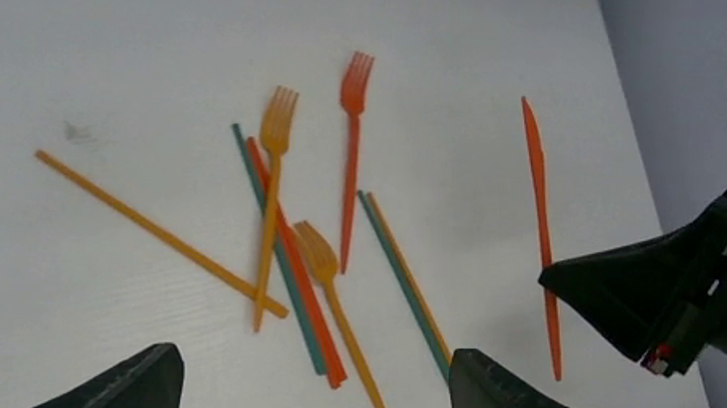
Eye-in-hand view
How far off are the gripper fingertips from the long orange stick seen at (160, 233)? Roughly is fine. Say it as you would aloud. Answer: Twenty-eight centimetres
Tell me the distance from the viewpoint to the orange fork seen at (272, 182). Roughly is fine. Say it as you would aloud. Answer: Forty-four centimetres
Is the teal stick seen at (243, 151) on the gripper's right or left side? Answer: Left
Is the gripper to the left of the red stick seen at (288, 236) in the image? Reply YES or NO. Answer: NO
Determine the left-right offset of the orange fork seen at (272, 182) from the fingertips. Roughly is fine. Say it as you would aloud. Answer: Left: four centimetres
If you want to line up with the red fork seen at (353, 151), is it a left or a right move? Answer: Right
